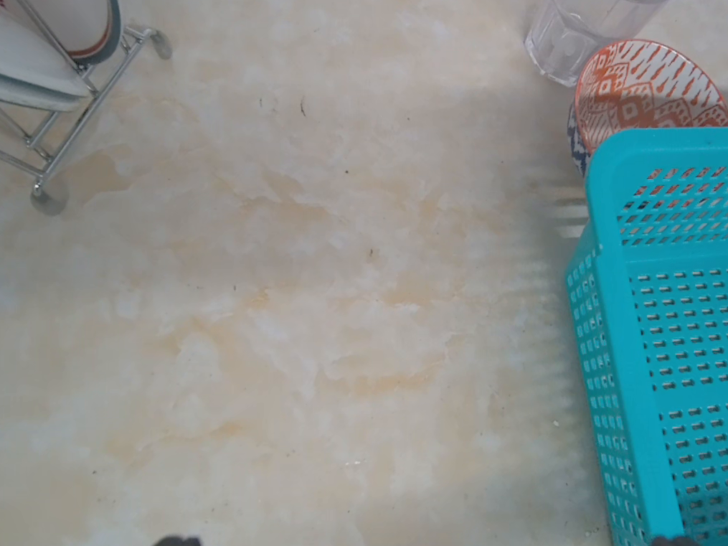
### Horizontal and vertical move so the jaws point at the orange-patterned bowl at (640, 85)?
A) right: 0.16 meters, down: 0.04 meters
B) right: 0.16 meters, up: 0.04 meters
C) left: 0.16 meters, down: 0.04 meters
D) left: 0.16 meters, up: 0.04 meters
B) right: 0.16 meters, up: 0.04 meters

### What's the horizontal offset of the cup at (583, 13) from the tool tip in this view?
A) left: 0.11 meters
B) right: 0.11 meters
B) right: 0.11 meters

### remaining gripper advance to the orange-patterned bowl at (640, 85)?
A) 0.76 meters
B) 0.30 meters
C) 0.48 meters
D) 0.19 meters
B) 0.30 meters

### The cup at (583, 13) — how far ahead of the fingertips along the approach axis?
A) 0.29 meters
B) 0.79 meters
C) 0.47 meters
A) 0.29 meters

